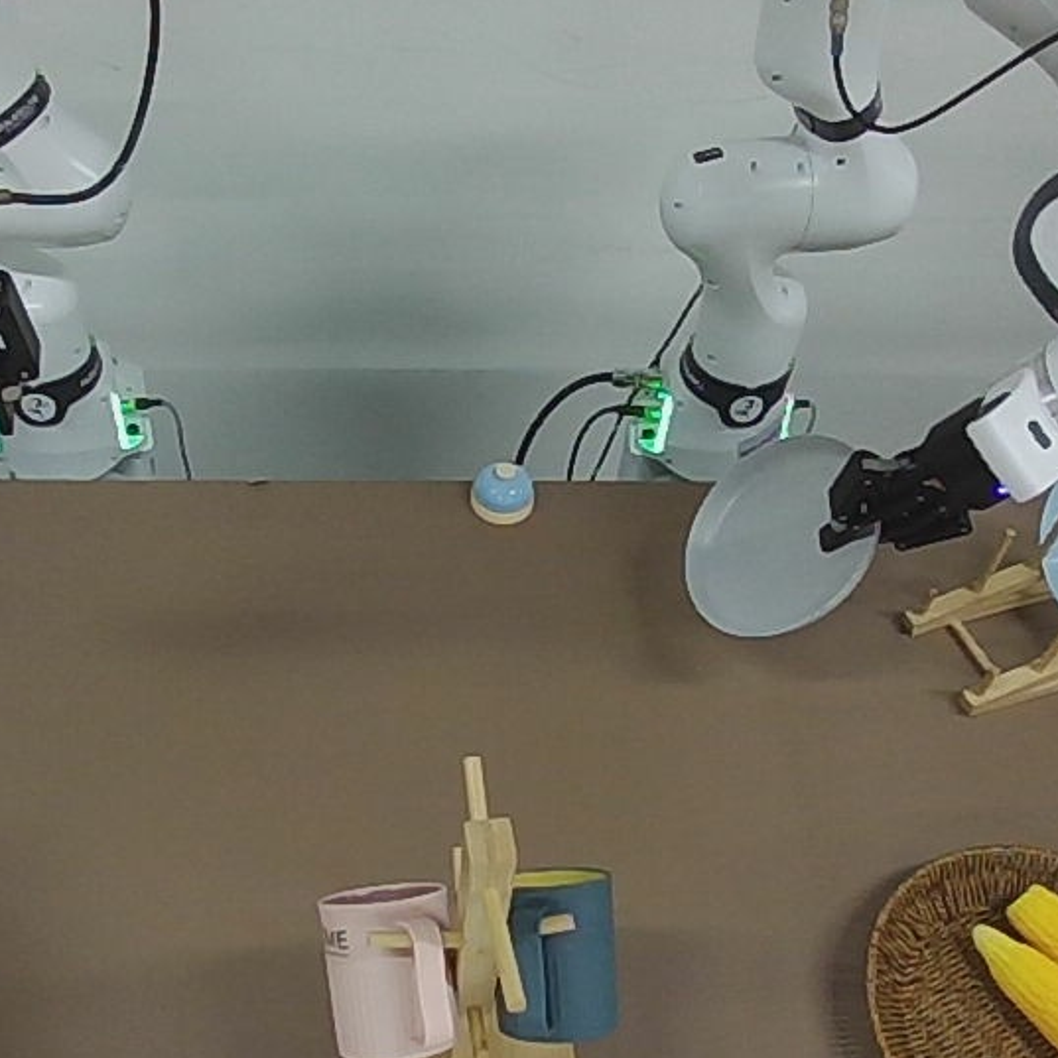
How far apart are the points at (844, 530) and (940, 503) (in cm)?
7.7
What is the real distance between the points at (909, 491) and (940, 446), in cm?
4.7
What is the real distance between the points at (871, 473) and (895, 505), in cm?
3.6
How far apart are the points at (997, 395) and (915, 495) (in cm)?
10.3
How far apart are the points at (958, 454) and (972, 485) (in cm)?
2.6
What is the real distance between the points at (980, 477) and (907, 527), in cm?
9.1
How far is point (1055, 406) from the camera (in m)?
0.81
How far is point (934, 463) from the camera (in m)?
0.89
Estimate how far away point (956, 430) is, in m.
0.88
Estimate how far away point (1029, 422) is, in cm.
81.4
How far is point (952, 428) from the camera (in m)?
0.88
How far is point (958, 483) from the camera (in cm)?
88.2
